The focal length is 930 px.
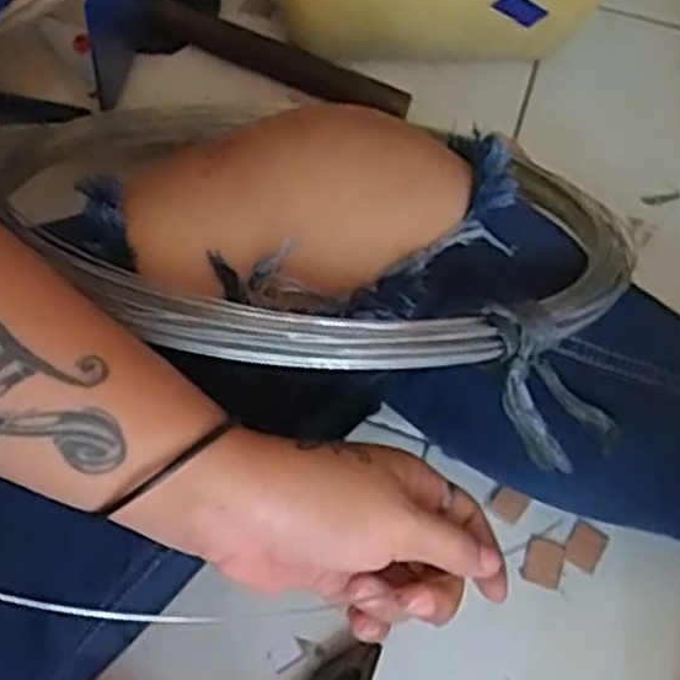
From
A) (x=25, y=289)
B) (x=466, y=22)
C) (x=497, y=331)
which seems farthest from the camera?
(x=466, y=22)

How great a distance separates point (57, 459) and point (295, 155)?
17.9 centimetres

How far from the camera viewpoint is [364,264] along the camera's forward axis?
16.29 inches

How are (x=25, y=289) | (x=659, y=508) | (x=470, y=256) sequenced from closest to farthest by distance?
(x=25, y=289) < (x=470, y=256) < (x=659, y=508)

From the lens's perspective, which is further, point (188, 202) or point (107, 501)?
point (188, 202)

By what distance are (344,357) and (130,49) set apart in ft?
1.328

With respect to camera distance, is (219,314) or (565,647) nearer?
(219,314)

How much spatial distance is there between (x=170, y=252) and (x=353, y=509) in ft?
0.453

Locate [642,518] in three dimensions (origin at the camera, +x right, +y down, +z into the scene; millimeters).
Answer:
(150, 89, 488)

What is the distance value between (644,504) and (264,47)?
40.2 cm

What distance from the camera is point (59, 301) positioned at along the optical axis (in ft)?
1.084

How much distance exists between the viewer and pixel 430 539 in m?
0.347

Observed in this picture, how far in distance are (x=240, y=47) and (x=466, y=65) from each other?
0.165 m

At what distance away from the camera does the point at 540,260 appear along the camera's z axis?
0.439m

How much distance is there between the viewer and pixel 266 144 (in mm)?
422

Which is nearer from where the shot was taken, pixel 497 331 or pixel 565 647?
pixel 497 331

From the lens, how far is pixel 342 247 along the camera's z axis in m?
0.412

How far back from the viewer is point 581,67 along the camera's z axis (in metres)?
0.703

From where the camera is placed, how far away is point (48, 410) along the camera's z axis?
12.32 inches

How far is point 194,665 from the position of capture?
0.457 metres

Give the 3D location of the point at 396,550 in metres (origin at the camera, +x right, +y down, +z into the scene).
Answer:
(0.019, 0.075, 0.340)

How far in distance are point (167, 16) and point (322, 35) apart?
121 mm

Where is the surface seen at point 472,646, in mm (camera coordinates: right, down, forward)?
(65, 154, 483)
